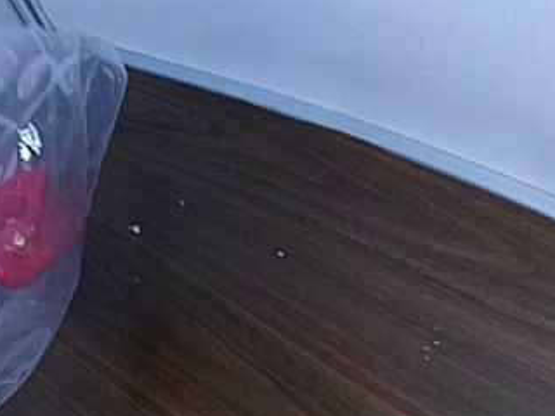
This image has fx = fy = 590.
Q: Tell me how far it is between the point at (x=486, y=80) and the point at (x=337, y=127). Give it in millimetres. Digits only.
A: 160
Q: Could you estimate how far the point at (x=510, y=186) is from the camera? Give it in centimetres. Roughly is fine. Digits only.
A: 48
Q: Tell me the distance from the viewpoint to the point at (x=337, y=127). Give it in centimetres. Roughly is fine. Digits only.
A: 55
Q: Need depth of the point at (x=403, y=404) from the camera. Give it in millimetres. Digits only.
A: 378
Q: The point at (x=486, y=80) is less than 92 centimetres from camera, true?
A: yes
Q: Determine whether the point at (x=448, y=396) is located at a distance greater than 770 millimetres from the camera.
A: no
